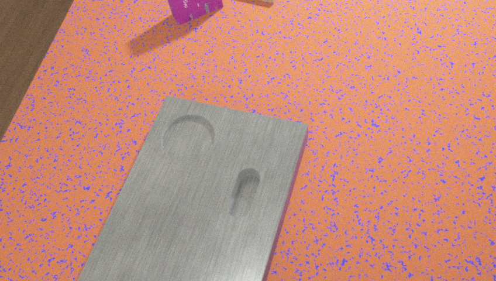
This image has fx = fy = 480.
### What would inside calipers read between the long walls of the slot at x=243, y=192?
0.018 meters.

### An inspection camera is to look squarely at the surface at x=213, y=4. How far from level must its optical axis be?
0°.

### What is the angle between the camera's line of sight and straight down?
32°.

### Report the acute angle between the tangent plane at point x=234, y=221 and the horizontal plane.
0°.

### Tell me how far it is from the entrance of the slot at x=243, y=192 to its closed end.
0.013 meters.

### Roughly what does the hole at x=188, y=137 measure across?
0.046 meters.

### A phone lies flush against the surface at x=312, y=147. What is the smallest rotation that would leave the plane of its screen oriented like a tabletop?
0°.

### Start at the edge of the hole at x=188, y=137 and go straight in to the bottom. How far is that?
0.004 meters.

